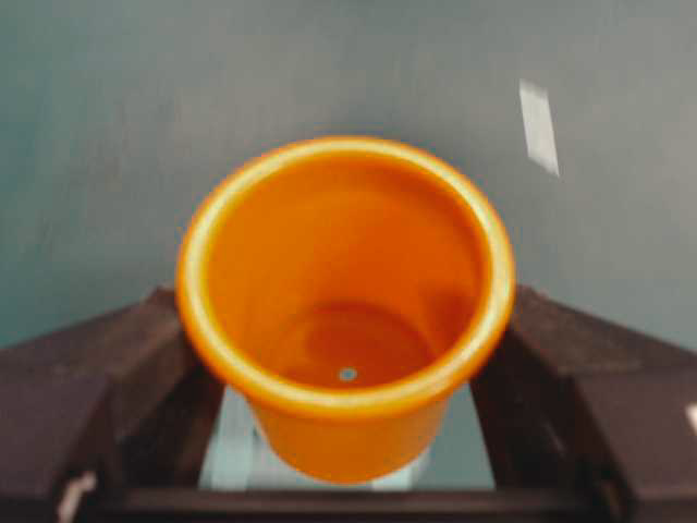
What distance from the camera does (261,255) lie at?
5.24 inches

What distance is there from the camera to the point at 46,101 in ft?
0.972

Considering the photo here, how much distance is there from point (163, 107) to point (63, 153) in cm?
4.5

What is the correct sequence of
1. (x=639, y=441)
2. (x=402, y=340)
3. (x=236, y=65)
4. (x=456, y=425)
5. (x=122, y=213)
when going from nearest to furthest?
(x=639, y=441), (x=402, y=340), (x=456, y=425), (x=122, y=213), (x=236, y=65)

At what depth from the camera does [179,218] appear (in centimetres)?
26.6

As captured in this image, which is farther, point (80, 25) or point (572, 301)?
point (80, 25)

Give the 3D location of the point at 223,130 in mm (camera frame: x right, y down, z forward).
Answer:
(-47, -52, 286)

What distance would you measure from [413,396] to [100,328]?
0.046m

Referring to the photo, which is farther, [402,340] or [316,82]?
[316,82]

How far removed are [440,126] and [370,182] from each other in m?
0.167

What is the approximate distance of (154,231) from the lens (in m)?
0.264

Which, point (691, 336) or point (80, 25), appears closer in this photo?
point (691, 336)

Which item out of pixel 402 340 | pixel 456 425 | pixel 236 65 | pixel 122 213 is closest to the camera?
pixel 402 340

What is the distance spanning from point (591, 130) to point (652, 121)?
1.02 inches

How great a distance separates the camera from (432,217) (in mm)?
125

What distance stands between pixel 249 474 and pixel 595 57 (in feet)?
0.737

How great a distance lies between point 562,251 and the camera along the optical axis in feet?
0.838

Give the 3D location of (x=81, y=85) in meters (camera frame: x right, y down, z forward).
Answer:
(-0.111, -0.074, 0.300)

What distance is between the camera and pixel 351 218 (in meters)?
0.135

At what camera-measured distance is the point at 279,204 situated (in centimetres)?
12.7

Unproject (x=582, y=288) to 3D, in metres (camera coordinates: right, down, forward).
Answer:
(0.088, 0.011, 0.248)

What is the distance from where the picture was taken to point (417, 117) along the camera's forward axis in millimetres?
287

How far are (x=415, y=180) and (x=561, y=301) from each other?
0.471 feet
